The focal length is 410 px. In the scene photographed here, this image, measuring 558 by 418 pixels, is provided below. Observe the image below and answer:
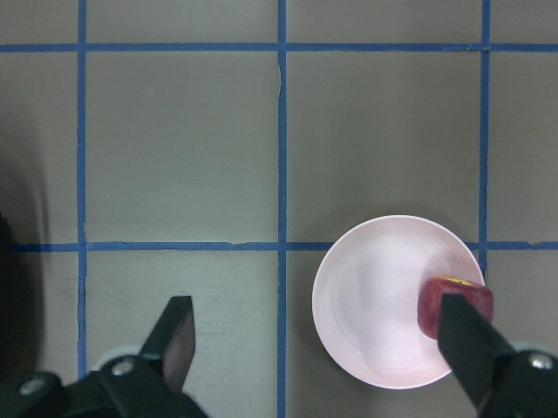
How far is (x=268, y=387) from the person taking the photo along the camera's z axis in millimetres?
483

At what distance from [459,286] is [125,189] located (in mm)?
388

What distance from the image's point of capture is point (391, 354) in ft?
1.56

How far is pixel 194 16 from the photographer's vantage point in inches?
18.97

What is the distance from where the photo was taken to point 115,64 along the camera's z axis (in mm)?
482

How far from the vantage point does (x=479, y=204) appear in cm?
48.4

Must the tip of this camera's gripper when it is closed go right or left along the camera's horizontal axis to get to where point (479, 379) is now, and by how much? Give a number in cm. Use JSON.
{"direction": "right", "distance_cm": 4.3}

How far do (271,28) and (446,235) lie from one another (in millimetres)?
315

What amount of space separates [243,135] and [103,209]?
0.616 feet

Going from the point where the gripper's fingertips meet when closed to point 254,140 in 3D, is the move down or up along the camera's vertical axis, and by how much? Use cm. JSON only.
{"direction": "up", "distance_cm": 11.8}

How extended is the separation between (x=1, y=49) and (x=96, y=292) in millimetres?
310

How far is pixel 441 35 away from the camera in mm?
483

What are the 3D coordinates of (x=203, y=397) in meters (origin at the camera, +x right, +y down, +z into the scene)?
(-0.098, 0.226, 0.483)

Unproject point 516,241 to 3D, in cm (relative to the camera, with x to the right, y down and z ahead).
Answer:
(27.4, 4.1, 48.4)

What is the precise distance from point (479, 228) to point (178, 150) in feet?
1.21

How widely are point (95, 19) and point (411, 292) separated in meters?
0.49

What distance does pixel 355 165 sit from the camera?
483 mm

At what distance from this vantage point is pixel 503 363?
10.7 cm

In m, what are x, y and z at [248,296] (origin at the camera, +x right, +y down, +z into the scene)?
(-0.045, 0.106, 0.483)

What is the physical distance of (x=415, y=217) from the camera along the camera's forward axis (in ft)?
1.49

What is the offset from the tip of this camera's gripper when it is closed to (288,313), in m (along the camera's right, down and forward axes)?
(-0.009, 0.088, 0.324)

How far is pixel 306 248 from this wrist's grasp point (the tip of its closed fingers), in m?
0.32
